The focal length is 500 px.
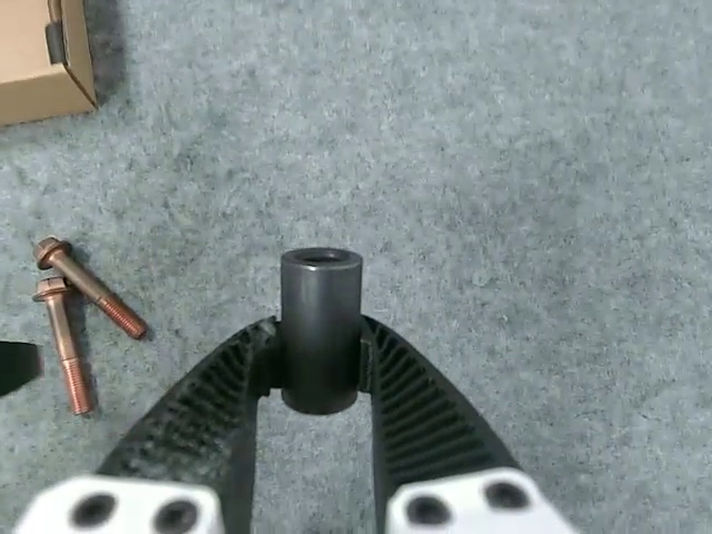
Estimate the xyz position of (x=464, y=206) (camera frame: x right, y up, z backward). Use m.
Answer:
(0.071, 0.034, -0.313)

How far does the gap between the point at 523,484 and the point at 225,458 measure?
4.7cm

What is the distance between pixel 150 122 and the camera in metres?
0.31

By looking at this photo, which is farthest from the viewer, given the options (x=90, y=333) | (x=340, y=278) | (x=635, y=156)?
(x=635, y=156)

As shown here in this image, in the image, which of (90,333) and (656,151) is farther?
(656,151)

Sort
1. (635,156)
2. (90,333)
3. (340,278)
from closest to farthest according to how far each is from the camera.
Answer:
(340,278) < (90,333) < (635,156)

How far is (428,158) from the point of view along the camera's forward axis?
0.32 m

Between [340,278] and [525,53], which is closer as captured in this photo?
[340,278]

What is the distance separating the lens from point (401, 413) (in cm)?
9.9

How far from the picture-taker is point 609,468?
0.923 feet

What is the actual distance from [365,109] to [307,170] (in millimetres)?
56

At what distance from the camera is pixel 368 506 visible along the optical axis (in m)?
0.27

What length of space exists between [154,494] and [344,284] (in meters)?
0.06

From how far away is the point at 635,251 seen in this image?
0.31m

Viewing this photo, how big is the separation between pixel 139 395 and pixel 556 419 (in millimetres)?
231

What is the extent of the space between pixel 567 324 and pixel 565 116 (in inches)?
5.36

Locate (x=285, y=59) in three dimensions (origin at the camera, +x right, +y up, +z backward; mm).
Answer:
(-42, 131, -330)

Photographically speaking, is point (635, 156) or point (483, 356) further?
point (635, 156)

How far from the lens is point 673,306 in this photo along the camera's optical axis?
12.00 inches

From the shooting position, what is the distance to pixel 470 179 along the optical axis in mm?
317

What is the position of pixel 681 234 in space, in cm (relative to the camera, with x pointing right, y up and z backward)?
(20.6, 1.7, -31.6)

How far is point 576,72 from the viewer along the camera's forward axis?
1.112 ft

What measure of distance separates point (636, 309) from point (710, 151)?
123 mm
